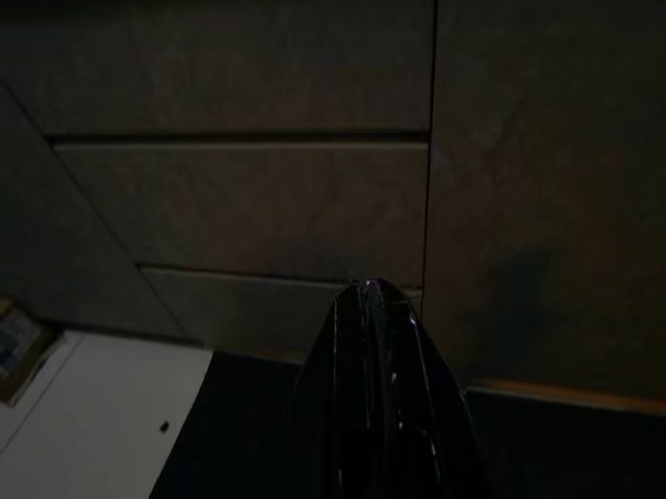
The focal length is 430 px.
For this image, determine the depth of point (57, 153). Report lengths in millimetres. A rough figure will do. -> 534 millimeters
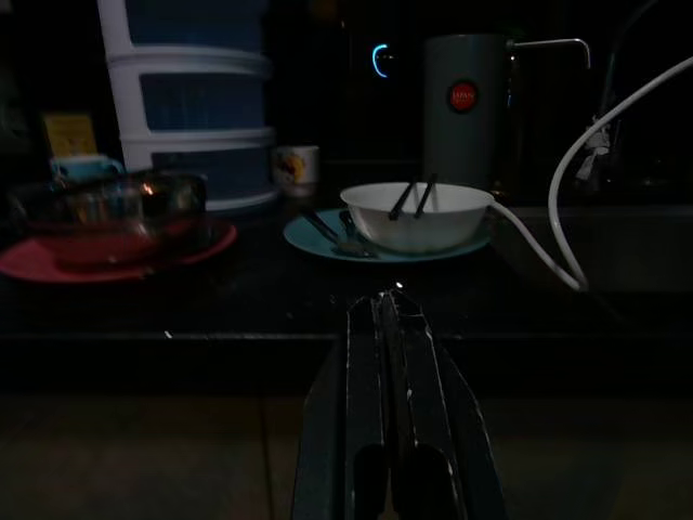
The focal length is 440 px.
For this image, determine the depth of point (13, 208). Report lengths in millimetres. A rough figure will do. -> 353 millimeters
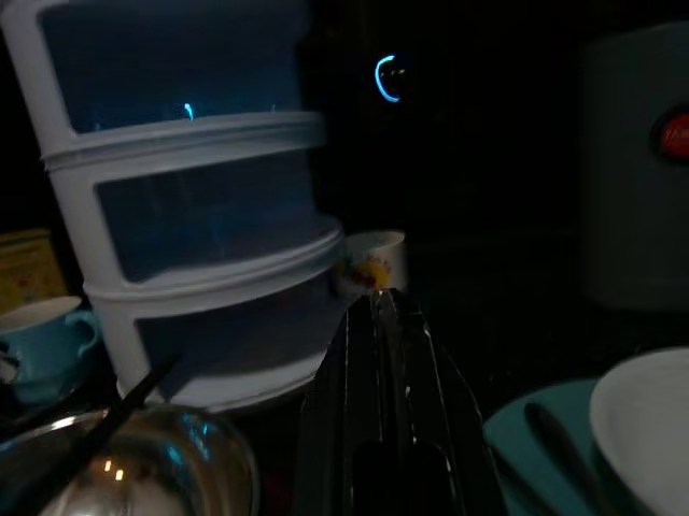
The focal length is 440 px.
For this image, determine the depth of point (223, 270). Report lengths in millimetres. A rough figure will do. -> 322 millimeters
